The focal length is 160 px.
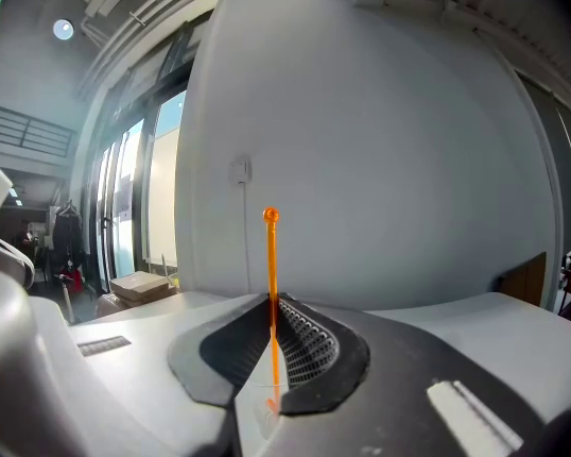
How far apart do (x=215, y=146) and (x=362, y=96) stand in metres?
0.67

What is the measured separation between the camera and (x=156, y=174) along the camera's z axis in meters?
1.15

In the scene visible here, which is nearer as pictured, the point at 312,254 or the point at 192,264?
the point at 312,254

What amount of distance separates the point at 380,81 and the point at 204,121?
2.791 feet

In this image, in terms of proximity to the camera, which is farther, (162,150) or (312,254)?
(162,150)

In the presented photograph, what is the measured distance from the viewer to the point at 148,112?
1.14 m

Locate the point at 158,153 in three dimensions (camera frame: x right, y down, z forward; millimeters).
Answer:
(-1179, -683, 1152)

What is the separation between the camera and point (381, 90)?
0.47 m

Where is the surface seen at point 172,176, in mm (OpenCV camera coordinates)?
(-912, -407, 1085)

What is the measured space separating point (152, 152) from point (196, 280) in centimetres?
142.0

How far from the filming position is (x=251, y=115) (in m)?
0.60

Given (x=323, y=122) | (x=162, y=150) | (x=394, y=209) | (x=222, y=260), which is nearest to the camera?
(x=394, y=209)

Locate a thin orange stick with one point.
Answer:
[272,288]

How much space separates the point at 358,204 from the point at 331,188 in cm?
10.7

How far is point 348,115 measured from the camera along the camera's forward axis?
51.3 centimetres

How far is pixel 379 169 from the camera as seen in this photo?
0.50 meters

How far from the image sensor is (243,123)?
0.61 meters

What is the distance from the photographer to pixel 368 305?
0.52 meters
